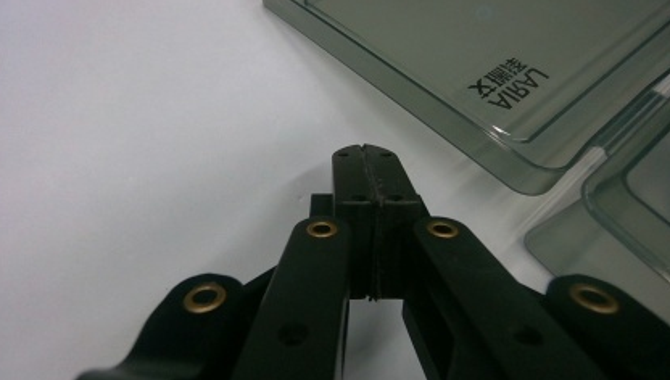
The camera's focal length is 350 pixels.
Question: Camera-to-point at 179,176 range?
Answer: The depth is 0.110 m.

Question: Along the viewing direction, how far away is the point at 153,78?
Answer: Its depth is about 0.127 m.

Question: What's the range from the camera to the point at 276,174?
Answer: It's 0.113 m away.

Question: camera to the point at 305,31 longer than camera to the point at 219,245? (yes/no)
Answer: Yes.

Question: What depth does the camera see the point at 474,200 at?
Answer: Depth: 0.115 m.

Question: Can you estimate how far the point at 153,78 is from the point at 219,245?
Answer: The distance is about 0.071 m.

